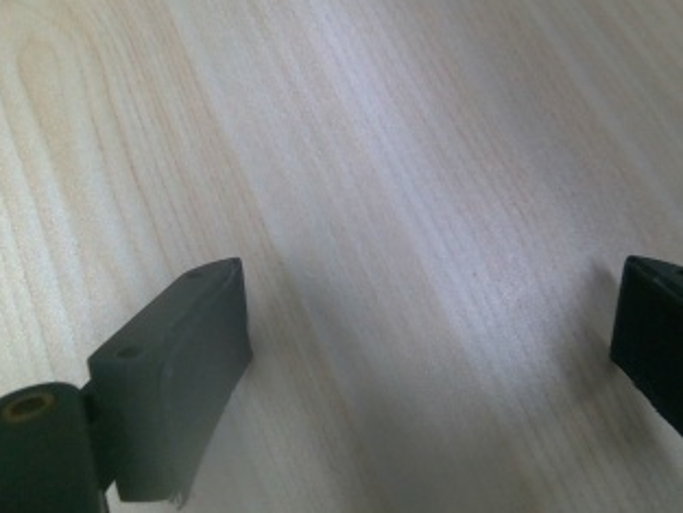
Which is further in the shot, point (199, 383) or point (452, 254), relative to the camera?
point (452, 254)

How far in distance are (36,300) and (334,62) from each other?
0.087m

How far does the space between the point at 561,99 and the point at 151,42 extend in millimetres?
100

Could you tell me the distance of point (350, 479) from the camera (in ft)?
0.321

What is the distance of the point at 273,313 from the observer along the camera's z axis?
0.105 metres

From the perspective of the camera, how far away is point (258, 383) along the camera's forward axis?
0.103 metres

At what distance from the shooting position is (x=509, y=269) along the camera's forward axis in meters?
0.100

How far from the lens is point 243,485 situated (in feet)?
0.330

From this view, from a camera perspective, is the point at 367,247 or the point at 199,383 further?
the point at 367,247

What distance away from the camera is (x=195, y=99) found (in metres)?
0.117

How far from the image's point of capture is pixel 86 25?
0.407 ft

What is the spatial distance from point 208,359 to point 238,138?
2.29 inches

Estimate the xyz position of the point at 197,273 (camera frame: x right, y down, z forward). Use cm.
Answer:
(-2.4, 0.3, 8.3)

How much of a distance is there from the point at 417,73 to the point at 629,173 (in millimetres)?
54

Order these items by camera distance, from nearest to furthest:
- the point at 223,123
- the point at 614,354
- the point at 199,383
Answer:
1. the point at 199,383
2. the point at 614,354
3. the point at 223,123

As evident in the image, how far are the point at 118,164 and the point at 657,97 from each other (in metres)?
0.127

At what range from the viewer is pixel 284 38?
4.59 inches

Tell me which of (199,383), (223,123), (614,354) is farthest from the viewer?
(223,123)

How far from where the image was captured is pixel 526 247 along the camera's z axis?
101 mm

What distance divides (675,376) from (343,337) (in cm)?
6.1

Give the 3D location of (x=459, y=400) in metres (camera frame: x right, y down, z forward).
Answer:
(0.025, 0.030, 0.097)

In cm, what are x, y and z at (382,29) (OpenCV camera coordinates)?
(1.0, -5.5, 11.4)

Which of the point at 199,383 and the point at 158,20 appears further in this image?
the point at 158,20
